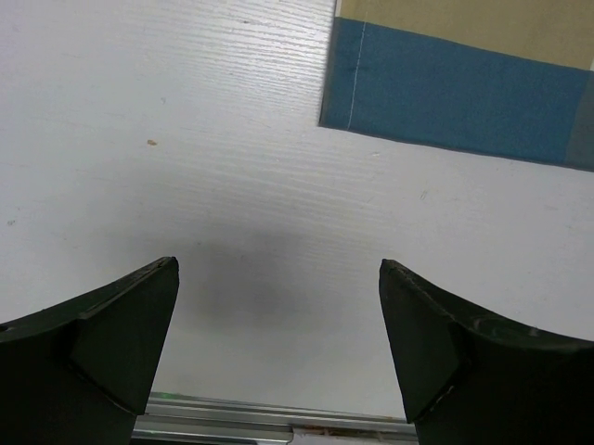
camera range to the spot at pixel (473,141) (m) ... 0.26
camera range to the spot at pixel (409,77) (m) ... 0.25
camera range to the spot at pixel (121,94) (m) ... 0.24
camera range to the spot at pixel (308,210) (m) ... 0.27
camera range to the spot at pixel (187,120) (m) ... 0.25
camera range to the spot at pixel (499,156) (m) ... 0.26
